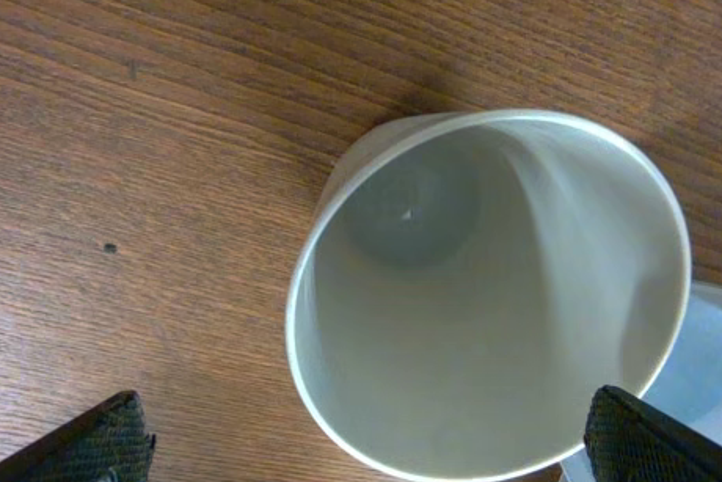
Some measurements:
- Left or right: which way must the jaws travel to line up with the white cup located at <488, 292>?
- Right, judging by the image.
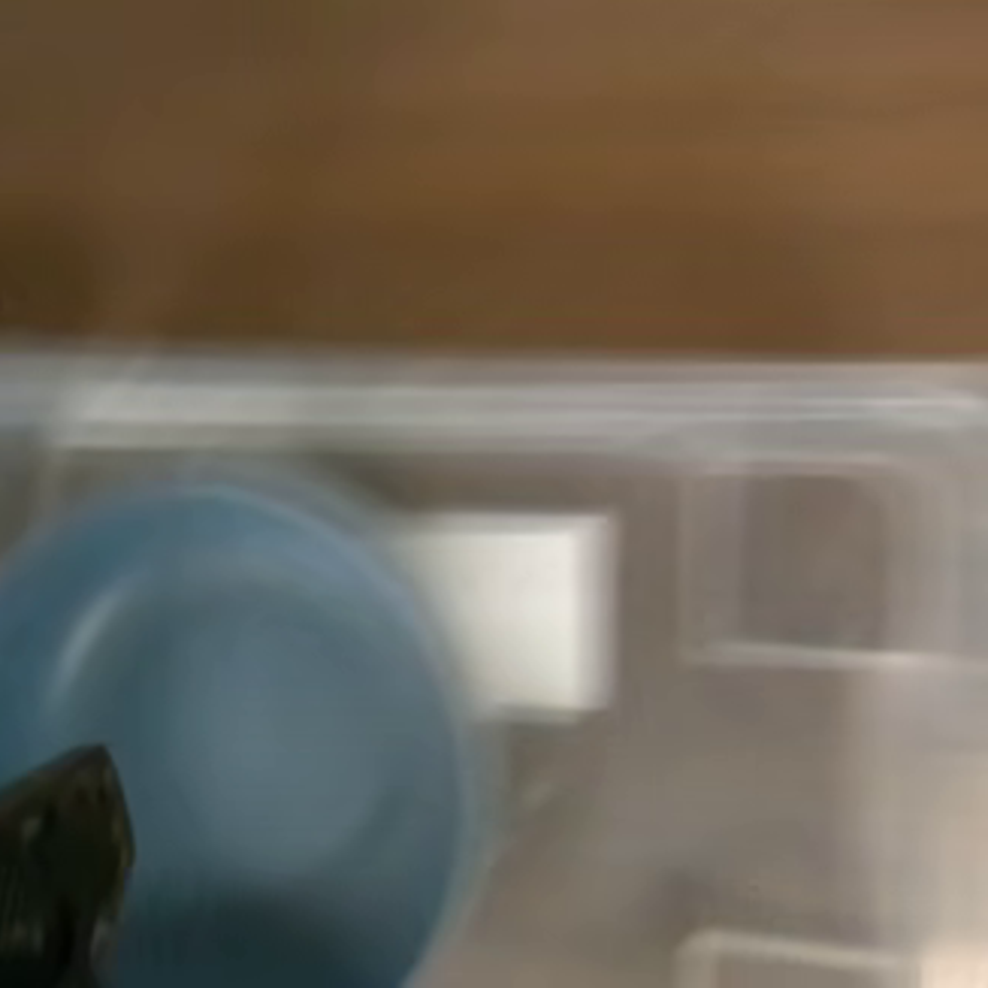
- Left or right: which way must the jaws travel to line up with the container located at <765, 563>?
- Right, judging by the image.
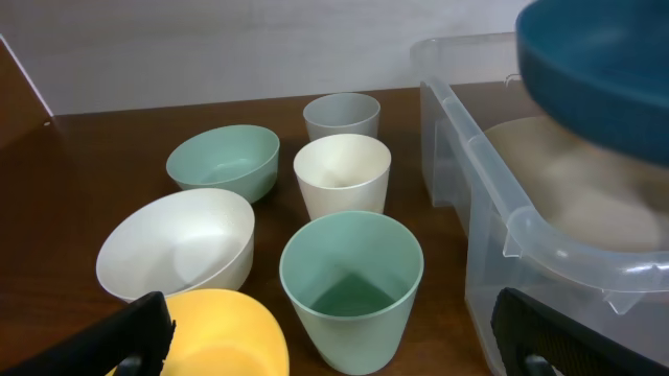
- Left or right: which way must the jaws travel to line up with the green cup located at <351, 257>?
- Right, judging by the image.
